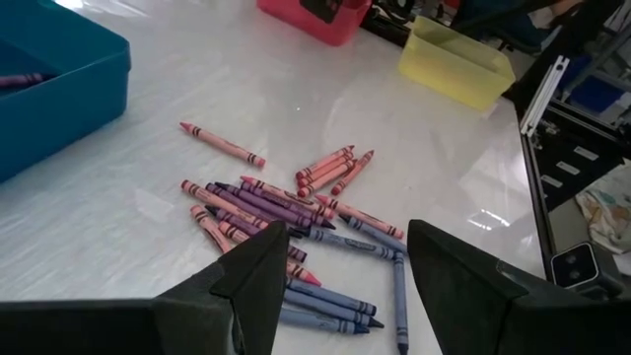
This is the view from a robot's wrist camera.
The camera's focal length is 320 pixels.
<question>If I wanted my jaws lined up with the pink crayon at 204,136, how far would I slide sideways, in centimetres? Reply in plain English.</question>
<answer>The left/right gap between the gripper fingers and the pink crayon at 204,136 measures 12.2 centimetres left.</answer>
<question>how far to the blue crayon at 318,292 from the fingertips
(in centimetres) Reply in plain English.</question>
<answer>The blue crayon at 318,292 lies roughly 14.2 centimetres from the fingertips.</answer>
<question>Distance from the jaw tips to the purple crayon at 294,207 along the approach axis, in centimetres? Reply in plain English.</question>
<answer>Along where the gripper points, the separation between its tips and the purple crayon at 294,207 is 16.4 centimetres.</answer>
<question>How far is the pink crayon at 204,136 from me, looking through this camera, in centimetres? Reply in plain English.</question>
<answer>The camera is separated from the pink crayon at 204,136 by 31.4 centimetres.</answer>
